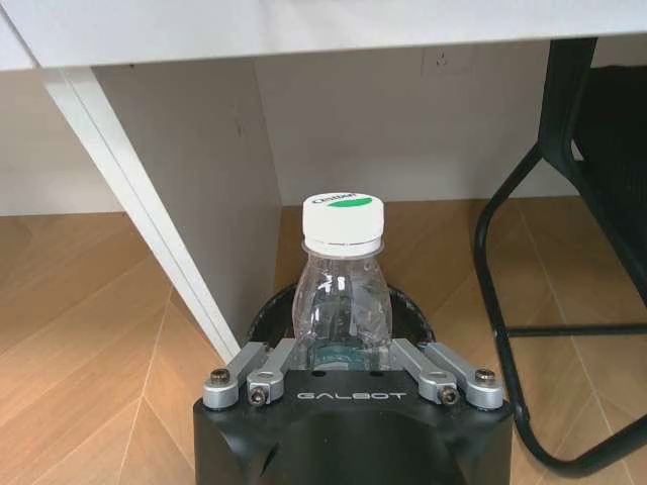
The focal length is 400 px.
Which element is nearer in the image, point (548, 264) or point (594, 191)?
point (594, 191)

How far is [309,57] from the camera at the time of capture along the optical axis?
2.452 feet

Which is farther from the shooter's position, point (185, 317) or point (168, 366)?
point (185, 317)

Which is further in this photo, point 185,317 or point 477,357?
point 185,317

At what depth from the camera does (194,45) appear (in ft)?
0.784

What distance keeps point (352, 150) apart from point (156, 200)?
0.630 meters

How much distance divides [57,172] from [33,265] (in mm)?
235

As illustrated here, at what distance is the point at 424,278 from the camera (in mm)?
887

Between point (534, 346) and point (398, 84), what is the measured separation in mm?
583

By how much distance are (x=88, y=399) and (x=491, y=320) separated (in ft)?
2.652

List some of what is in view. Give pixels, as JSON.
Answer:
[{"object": "clear bottle", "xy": [343, 283]}]

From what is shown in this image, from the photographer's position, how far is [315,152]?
918mm

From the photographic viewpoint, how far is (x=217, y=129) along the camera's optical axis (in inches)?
20.77

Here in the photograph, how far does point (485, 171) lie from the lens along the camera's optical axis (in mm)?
962

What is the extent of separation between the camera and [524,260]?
90.5 cm

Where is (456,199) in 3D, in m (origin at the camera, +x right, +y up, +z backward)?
(0.357, 0.119, -1.029)

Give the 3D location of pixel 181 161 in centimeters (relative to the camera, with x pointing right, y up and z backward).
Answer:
(-14.1, 8.6, -40.2)

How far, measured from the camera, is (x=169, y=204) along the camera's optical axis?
0.369 metres
